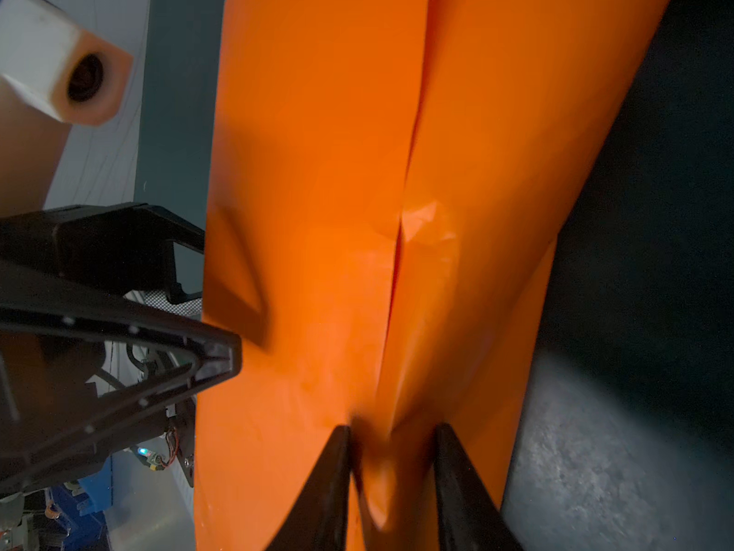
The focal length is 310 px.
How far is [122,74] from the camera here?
4.84 inches

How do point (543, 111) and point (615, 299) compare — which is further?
point (615, 299)

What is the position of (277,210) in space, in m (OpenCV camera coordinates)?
(-0.030, -0.021, 0.108)

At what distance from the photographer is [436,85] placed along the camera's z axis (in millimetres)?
65

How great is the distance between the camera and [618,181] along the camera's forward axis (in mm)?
107

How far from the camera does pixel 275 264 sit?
0.110 m

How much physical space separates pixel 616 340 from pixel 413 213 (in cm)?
9.7

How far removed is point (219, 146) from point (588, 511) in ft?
0.668

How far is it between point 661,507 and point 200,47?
0.487 meters

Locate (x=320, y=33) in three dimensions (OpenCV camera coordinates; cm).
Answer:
(-1.4, -6.7, 9.0)

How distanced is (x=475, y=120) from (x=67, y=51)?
130 millimetres

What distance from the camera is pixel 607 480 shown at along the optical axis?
113 millimetres

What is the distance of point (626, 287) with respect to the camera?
107 millimetres

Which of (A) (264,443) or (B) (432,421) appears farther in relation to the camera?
(A) (264,443)

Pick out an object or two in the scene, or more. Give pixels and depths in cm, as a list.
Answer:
- paper [318, 190]: 9.3 cm

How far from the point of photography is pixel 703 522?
0.096m

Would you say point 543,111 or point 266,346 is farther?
point 266,346

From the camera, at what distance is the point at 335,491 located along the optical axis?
0.233ft
